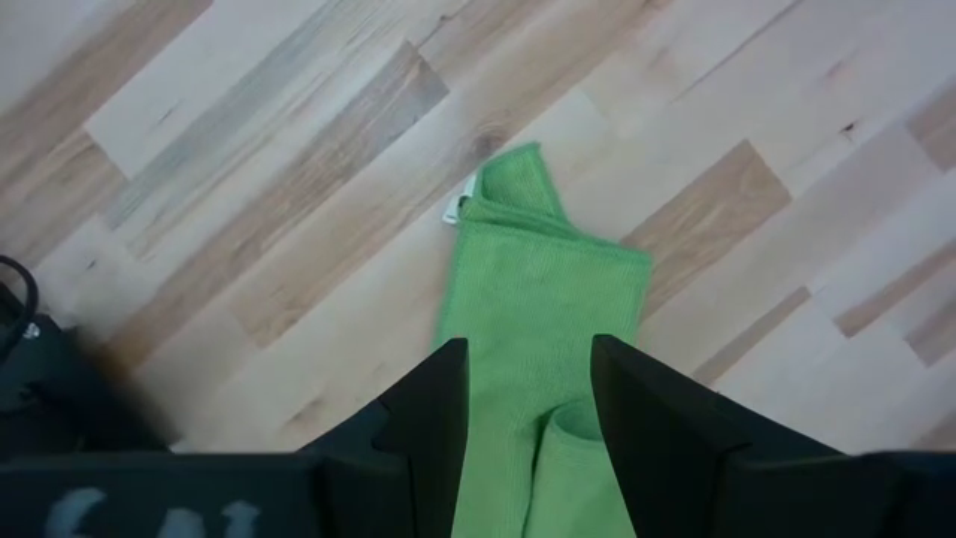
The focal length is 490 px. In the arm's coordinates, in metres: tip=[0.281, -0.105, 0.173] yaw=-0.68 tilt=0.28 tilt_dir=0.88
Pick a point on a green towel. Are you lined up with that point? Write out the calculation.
Green towel: pixel (541, 313)
Where the gripper would land: (500, 289)
Error right in the image ≈ 0.024 m
Error up in the image ≈ -0.014 m
Image right, in the arm's axes = (cos(yaw), sin(yaw)) = (cos(-0.68), sin(-0.68)) = (0.778, -0.629)
Image up, in the arm's axes = (-sin(yaw), cos(yaw)) = (0.629, 0.778)
Move = error right × image right + error up × image up = 0.024 × (0.778, -0.629) + (-0.014) × (0.629, 0.778) = (0.010, -0.026) m
New position = tip + move = (0.281, -0.105) + (0.010, -0.026) = (0.291, -0.131) m
Length of the move = √(0.010² + (-0.026)²) = 0.028 m
Lined up (within 0.02 m)? 0.028 ≥ 0.02, so no
